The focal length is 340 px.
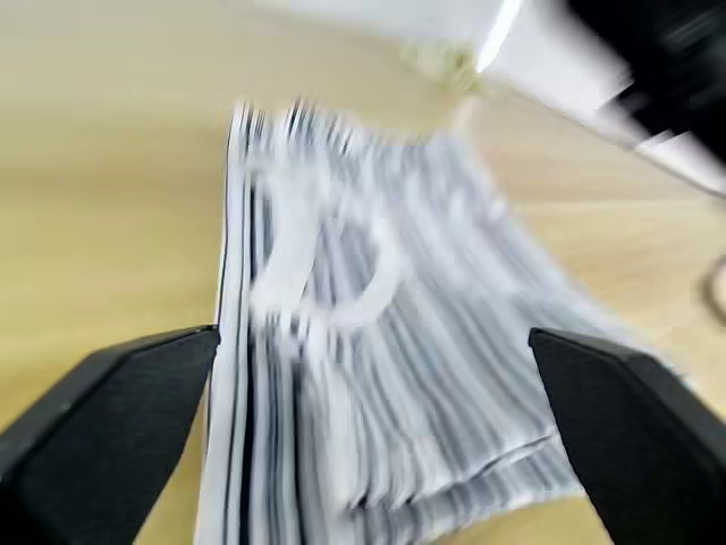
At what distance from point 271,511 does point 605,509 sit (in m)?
0.100

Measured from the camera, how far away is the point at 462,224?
292mm

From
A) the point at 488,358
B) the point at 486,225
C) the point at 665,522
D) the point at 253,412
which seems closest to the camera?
the point at 665,522

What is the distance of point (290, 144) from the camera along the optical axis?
0.952 ft

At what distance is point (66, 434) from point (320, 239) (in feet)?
0.590

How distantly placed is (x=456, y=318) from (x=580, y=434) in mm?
133

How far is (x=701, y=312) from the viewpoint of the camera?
12.15 inches

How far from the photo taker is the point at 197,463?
12.3 centimetres

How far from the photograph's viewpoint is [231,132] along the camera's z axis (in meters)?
0.276

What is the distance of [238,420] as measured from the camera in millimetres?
134

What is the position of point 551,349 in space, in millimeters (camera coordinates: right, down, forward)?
(47, 14, 87)

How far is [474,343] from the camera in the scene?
0.646 feet

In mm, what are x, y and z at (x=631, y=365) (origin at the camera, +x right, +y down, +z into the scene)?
(48, 13, 63)

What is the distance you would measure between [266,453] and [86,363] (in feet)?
0.270

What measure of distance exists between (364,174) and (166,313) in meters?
0.199

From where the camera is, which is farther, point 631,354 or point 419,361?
point 419,361

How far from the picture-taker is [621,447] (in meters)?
0.063

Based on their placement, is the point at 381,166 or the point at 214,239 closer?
the point at 214,239

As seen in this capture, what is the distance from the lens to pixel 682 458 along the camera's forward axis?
0.050 metres

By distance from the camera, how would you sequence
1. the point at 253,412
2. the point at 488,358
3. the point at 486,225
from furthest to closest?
1. the point at 486,225
2. the point at 488,358
3. the point at 253,412

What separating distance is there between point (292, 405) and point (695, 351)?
0.309 meters

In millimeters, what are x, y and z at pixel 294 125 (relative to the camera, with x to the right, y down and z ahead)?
(-66, -152, 311)
